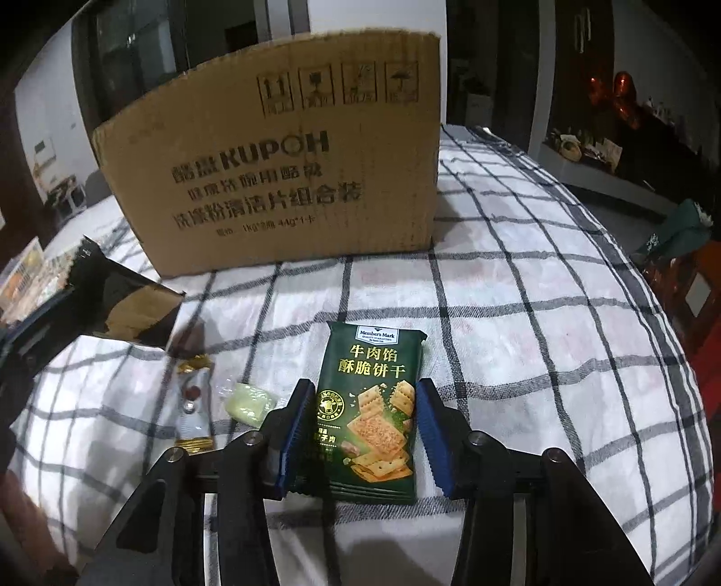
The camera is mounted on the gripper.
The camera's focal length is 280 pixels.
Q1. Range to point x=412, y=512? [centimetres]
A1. It's 9.4 centimeters away.

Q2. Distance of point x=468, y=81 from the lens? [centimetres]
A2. Its depth is about 224.5 centimeters.

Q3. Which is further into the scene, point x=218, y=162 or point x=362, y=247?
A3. Point x=362, y=247 is farther.

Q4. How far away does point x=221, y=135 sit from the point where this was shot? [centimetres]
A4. About 11.7 centimeters.

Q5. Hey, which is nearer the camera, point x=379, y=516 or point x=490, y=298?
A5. The closer one is point x=379, y=516.

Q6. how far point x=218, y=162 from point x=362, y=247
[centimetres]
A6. Somewhere around 11.3 centimeters.

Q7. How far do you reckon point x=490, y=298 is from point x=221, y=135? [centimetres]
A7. Just about 19.1 centimeters.

